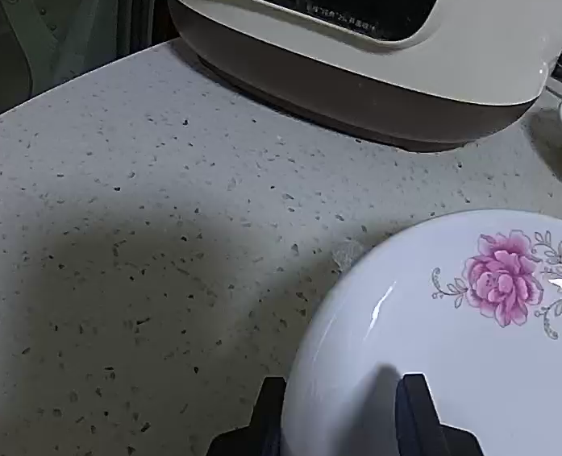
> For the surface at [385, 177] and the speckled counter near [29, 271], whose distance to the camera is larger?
The surface at [385, 177]
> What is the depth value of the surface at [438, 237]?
About 145 millimetres
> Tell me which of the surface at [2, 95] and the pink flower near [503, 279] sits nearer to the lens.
The pink flower near [503, 279]
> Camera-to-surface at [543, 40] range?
About 204 millimetres
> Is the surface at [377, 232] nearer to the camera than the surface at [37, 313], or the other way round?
The surface at [37, 313]
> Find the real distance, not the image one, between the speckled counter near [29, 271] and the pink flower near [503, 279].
About 155 millimetres
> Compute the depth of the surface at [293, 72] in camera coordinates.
About 215 millimetres
